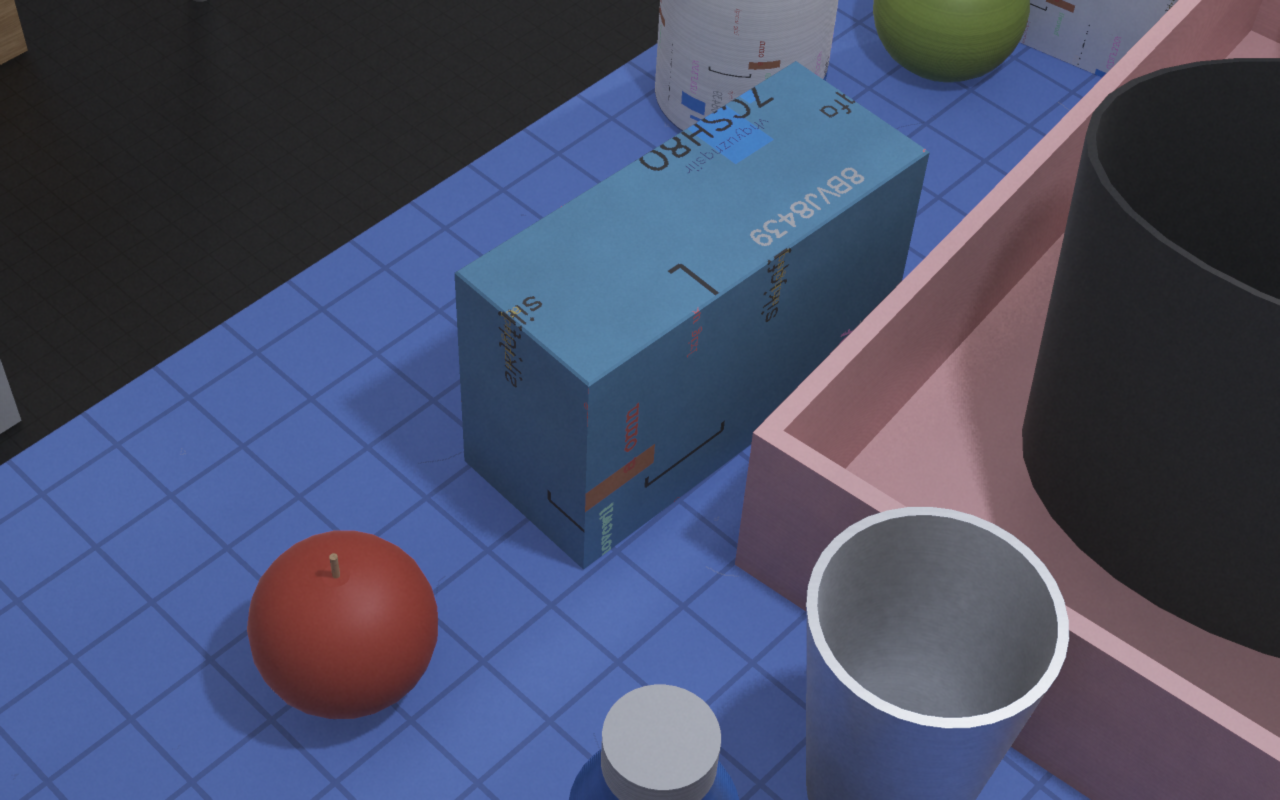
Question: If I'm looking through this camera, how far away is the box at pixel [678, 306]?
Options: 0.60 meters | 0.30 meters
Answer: 0.60 meters

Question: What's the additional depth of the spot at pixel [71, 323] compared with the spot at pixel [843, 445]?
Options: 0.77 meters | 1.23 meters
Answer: 1.23 meters

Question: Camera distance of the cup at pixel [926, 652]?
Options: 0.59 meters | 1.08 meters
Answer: 0.59 meters

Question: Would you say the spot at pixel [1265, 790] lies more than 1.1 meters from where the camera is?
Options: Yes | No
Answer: No

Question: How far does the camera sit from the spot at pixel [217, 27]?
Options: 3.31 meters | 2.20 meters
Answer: 2.20 meters

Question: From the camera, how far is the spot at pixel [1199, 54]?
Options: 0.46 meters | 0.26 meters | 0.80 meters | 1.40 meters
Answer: 0.80 meters

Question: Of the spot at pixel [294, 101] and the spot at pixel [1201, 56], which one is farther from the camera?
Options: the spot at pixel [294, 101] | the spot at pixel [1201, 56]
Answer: the spot at pixel [294, 101]

